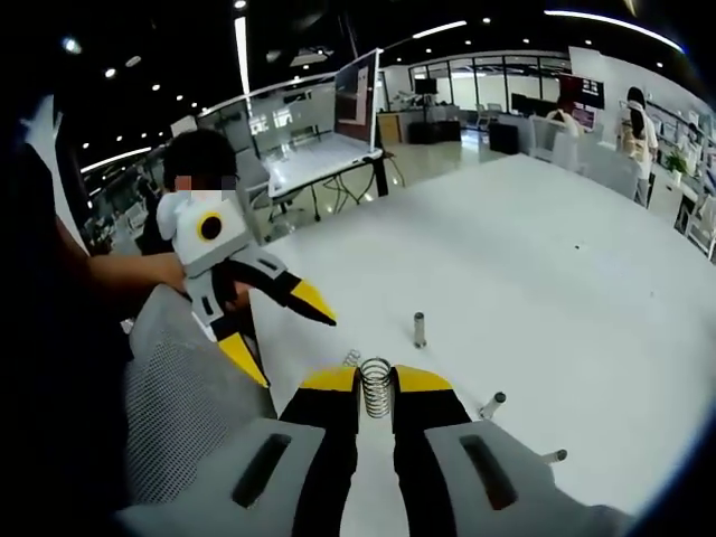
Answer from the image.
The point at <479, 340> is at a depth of 27 cm.
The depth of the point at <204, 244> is 18 cm.
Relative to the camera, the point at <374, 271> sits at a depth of 41 cm.
